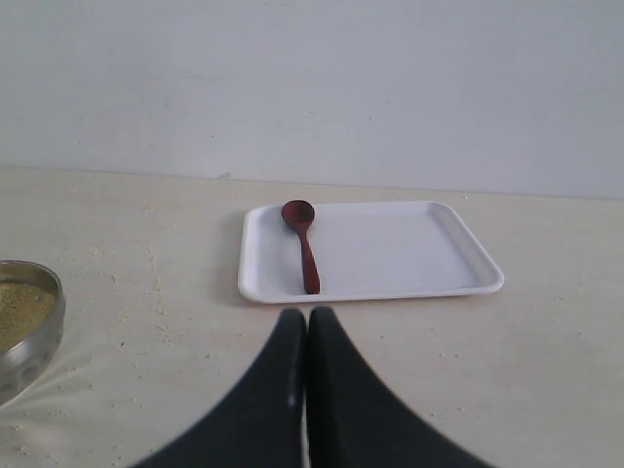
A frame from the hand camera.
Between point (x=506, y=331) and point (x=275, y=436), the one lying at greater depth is point (x=506, y=331).
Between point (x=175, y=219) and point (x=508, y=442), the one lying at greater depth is point (x=175, y=219).
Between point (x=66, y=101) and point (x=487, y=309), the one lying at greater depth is point (x=66, y=101).
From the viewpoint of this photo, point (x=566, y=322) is 43.8 centimeters away.
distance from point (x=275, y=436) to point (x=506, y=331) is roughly 40.8 centimeters
